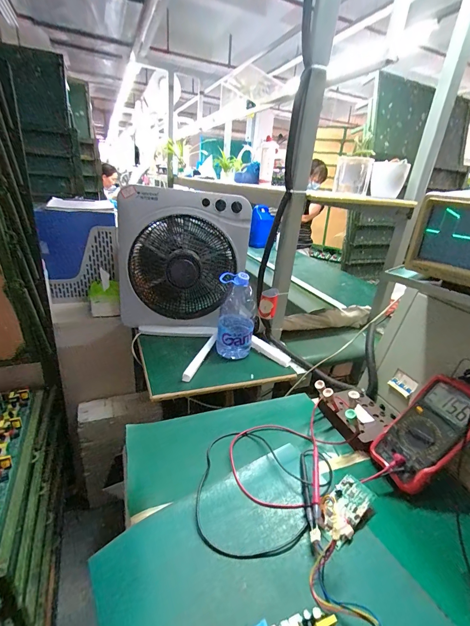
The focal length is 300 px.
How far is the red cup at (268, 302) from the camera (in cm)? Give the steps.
Opposite edges: (271, 288), (265, 320)
Real size ≈ 9.7 cm
Size in pixels = √((271 - 265)² + (320 - 288)²) = 33 px
Distance = focal length × real size / size in pixels = 300 × 9.7 / 33 = 88.2 cm
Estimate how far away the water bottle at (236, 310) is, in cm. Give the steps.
Opposite edges: (243, 271), (230, 359)
Real size ≈ 25.2 cm
Size in pixels = √((243 - 230)² + (359 - 271)²) = 89 px
Distance = focal length × real size / size in pixels = 300 × 25.2 / 89 = 84.9 cm
